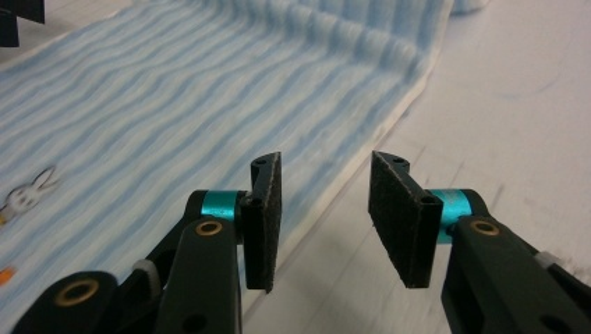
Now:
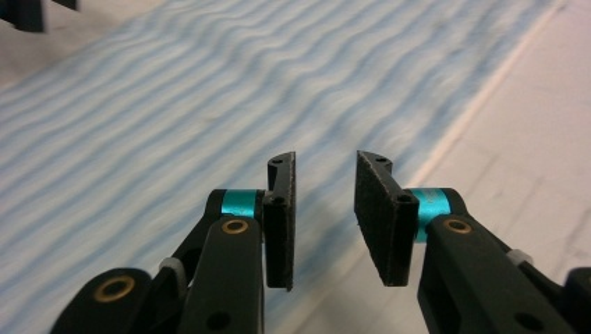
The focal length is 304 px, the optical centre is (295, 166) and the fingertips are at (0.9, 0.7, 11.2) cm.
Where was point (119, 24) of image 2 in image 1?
[80, 28]
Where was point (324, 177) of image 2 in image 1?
[304, 178]
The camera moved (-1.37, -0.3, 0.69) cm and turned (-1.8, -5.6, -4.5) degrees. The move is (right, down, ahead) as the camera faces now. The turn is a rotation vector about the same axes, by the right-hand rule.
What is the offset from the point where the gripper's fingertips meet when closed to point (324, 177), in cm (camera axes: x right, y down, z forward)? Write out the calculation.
Same point in image 1: (304, 178)
Lens distortion: small
With the camera's turn undone = (304, 178) rotated by (1.8, 5.6, 4.5) degrees = (333, 170)
Disparity in x = 333 − 324 = 9 px, too small to triangulate
Estimated depth ≈ 14.6 cm
Right of the camera = (x − centre x) × depth / focal length = (324 − 295) × 14.6 / 304 = 1.4 cm
Down from the camera = (y − centre y) × depth / focal length = (177 − 166) × 14.6 / 304 = 0.5 cm
From the fingertips = (right, down, depth) − fingertips = (1.4, 0.5, 14.6) − (0.9, 0.7, 11.2) = (0.5, -0.2, 3.4) cm
Is that point where the fingertips would close? no
